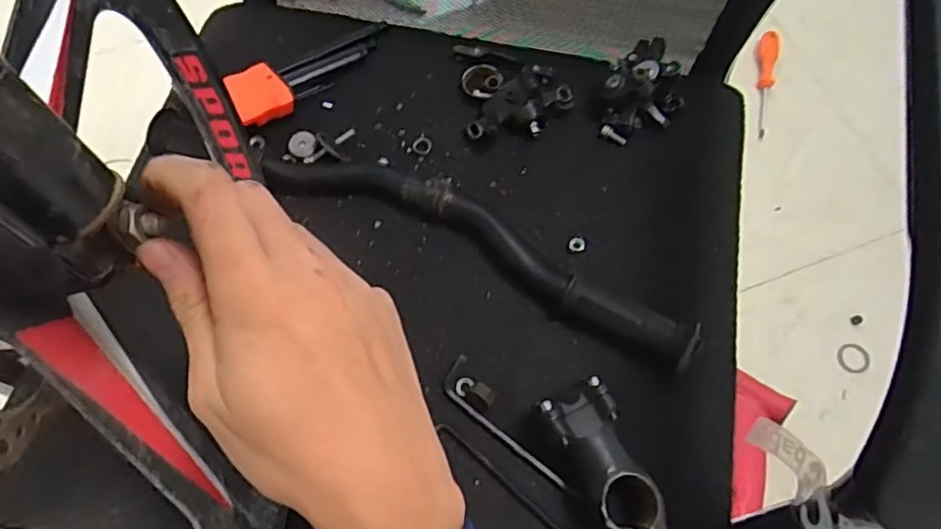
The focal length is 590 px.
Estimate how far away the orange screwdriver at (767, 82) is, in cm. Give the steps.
Opposite edges: (764, 32), (764, 136)
Physical size across the line of sight ≈ 17.2 cm
Size in pixels = 136 − 32 = 104 px
Depth = focal length × physical size ÷ size in pixels = 590 × 17.2 ÷ 104 = 97.6 cm
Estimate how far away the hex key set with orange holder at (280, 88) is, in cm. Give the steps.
Opposite edges: (226, 91), (387, 25)
Physical size across the line of sight ≈ 13.7 cm
Size in pixels = √((387 − 226)² + (91 − 25)²) = 174 px
Depth = focal length × physical size ÷ size in pixels = 590 × 13.7 ÷ 174 = 46.5 cm
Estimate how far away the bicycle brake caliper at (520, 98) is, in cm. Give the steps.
Opposite edges: (468, 138), (552, 68)
Physical size across the line of sight ≈ 8.2 cm
Size in pixels = √((552 − 468)² + (138 − 68)²) = 109 px
Depth = focal length × physical size ÷ size in pixels = 590 × 8.2 ÷ 109 = 44.4 cm
